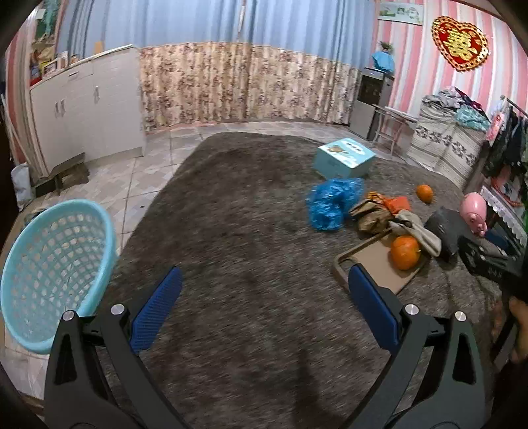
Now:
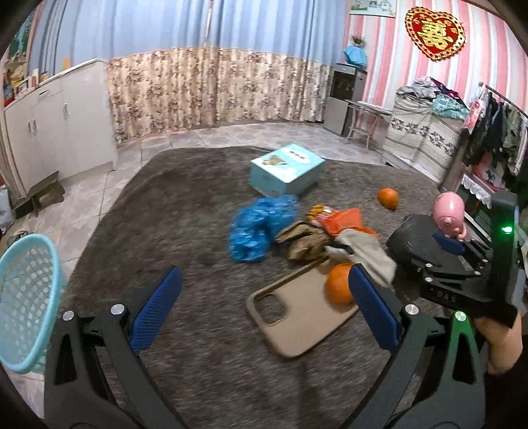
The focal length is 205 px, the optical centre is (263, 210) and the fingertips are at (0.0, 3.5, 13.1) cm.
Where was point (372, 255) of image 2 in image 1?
[425, 231]
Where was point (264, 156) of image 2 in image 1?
[327, 145]
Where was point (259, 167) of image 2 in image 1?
[326, 153]
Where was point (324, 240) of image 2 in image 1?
[388, 216]
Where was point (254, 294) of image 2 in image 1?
[337, 257]
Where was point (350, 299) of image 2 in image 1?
[410, 265]
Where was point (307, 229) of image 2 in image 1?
[375, 205]
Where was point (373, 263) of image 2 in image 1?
[427, 236]
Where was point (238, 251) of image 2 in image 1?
[318, 221]
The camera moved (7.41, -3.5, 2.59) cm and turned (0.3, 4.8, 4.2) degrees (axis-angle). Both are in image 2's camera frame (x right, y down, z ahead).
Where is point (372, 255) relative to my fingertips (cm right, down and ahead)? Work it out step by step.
Match in image 1: (425, 231)
Lens distortion: too large to triangulate
Depth ~ 18.9 cm
Right of the camera ~ 11.5 cm
Down from the camera ~ 4.8 cm
Offset = (right, down, depth) - fingertips = (11.5, 4.8, 18.9) - (0.0, 3.5, 13.1) = (11.5, 1.3, 5.8) cm
Is that point where the fingertips would close? no
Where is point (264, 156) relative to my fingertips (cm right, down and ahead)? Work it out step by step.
Match in image 1: (327, 145)
Lens distortion: too large to triangulate
Depth ~ 31.4 cm
Right of the camera ~ 0.3 cm
Down from the camera ~ -8.5 cm
Offset = (right, down, depth) - fingertips = (0.3, -8.5, 31.4) - (0.0, 3.5, 13.1) = (0.3, -12.0, 18.3) cm
Is that point where the fingertips would close? no
